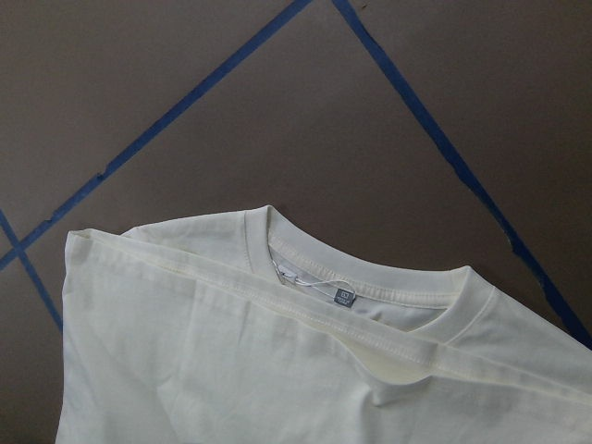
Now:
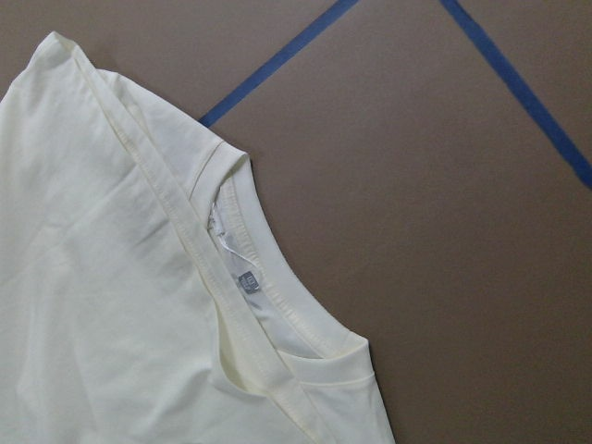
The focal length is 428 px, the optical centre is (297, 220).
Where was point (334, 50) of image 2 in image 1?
[262, 67]
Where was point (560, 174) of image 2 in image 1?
[440, 173]
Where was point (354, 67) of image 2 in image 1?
[278, 82]
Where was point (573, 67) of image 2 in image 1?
[451, 83]
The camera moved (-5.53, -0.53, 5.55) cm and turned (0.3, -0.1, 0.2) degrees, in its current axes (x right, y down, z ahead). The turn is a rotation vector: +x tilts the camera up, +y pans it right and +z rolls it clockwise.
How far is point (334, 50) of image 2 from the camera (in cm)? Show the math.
Same point in image 1: (262, 67)
Lens distortion: small
With the camera's turn undone = (262, 67) rotated by (-0.3, 0.1, -0.2) degrees = (262, 70)
Disparity in x = 262 - 334 = -72 px
Pixels from centre = 262 - 297 = -35 px
Depth = (focal length · move right - pixels from centre · move ahead) / disparity = (428 · (-5.53) - (-35) · 5.55) / (-72) = (-2366.84 - (-194.25)) / (-72) = -2172.59 / (-72) = 30.2 cm
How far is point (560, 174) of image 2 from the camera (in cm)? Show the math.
Same point in image 1: (440, 173)
Lens distortion: small
With the camera's turn undone = (440, 173) rotated by (-0.3, 0.1, -0.2) degrees = (441, 175)
Disparity in x = 441 - 560 = -119 px
Pixels from centre = 441 - 297 = 144 px
Depth = (focal length · move right - pixels from centre · move ahead) / disparity = (428 · (-5.53) - 144 · 5.55) / (-119) = (-2366.84 - 799.2) / (-119) = -3166.04 / (-119) = 26.6 cm
